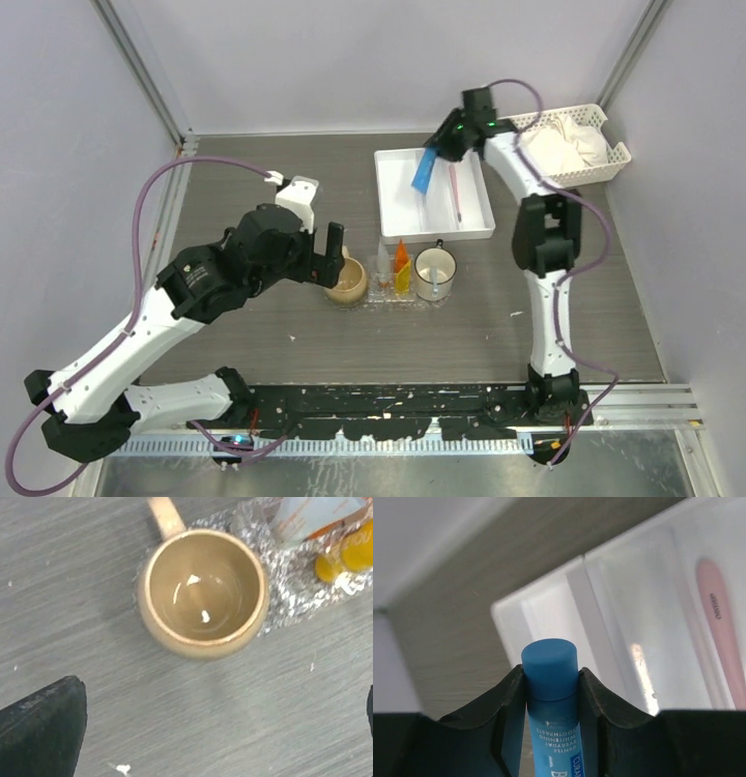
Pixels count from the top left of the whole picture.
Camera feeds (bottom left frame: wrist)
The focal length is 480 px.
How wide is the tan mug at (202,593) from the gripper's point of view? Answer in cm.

Probably around 9.4 centimeters.

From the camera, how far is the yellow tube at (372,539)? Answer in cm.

I'd say 32.6 centimeters.

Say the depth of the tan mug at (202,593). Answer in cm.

Depth: 42.1 centimeters.

